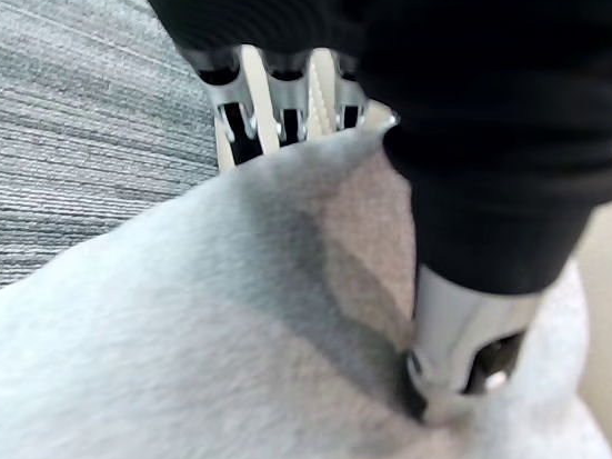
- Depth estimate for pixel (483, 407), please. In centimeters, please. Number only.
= 9.2
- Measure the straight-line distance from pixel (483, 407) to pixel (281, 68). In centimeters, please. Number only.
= 13.1
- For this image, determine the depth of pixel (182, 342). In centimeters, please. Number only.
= 8.8
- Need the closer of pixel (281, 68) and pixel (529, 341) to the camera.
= pixel (529, 341)
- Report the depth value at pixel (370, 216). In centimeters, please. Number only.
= 11.4
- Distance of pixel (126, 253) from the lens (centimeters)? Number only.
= 9.9
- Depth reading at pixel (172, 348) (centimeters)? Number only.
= 8.7
